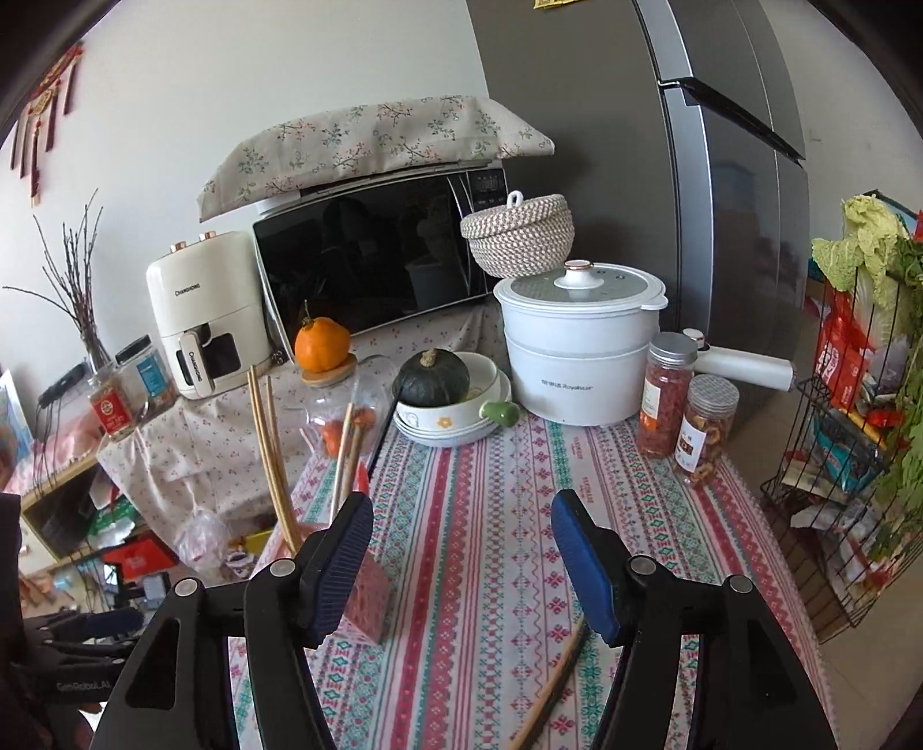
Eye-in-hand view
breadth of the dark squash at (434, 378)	10 cm
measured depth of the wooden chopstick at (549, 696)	20 cm
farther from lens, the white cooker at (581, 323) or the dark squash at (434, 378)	The dark squash
